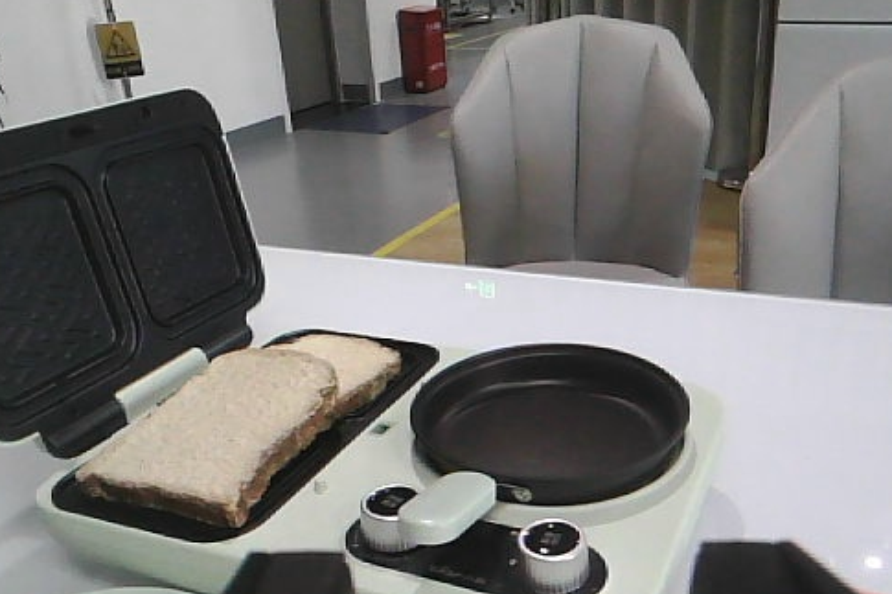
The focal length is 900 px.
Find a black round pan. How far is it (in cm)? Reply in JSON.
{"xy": [569, 423], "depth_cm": 55.6}
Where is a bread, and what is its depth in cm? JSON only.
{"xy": [201, 458], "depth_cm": 49.4}
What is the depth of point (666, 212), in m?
1.717
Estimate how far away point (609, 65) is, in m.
1.727
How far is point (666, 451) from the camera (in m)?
0.482
